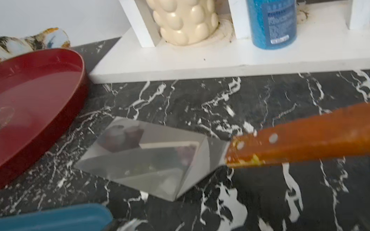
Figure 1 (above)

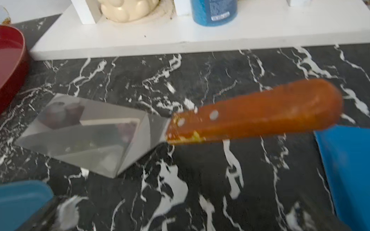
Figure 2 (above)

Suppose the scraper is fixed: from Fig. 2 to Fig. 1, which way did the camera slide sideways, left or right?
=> left
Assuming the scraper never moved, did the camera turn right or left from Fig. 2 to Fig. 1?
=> left
